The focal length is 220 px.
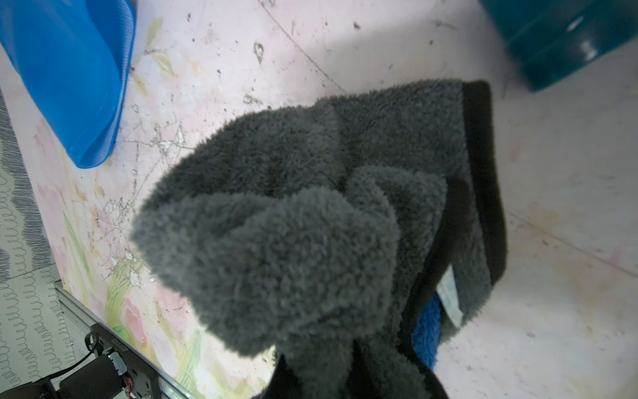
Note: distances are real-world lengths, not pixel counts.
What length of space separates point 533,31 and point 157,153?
254mm

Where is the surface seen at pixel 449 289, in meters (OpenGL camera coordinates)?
(0.050, -0.032, -0.083)

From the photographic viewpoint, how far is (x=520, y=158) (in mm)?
90

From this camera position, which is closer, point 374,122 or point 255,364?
point 374,122

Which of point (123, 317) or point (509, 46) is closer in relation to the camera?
point (509, 46)

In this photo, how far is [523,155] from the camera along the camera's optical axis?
0.090m

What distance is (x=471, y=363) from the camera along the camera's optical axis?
0.115 metres

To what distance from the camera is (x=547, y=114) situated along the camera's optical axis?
8.4 cm

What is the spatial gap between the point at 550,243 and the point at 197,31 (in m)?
0.227

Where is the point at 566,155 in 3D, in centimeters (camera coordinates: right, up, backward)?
(9.5, 1.5, -8.4)

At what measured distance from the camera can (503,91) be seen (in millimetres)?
88

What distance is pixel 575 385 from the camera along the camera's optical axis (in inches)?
3.81

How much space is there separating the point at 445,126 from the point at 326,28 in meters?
0.078

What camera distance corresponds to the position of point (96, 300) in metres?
0.379

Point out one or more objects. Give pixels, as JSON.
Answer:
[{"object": "cloth", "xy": [310, 224]}]

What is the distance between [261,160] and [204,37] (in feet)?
0.442

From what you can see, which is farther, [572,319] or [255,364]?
[255,364]

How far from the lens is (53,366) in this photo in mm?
517
